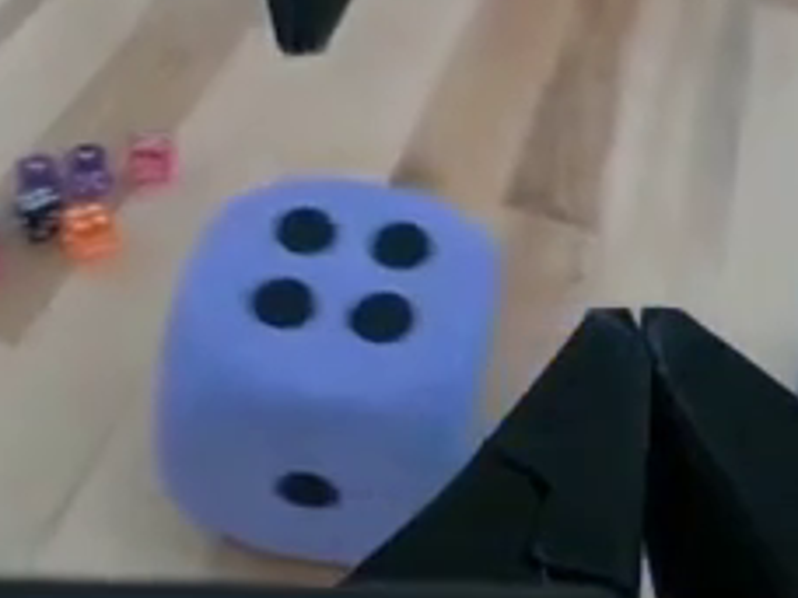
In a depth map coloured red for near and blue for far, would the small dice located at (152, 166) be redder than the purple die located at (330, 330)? no
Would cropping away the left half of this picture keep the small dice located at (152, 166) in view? no
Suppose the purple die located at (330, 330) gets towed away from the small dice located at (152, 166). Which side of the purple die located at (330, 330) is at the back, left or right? left
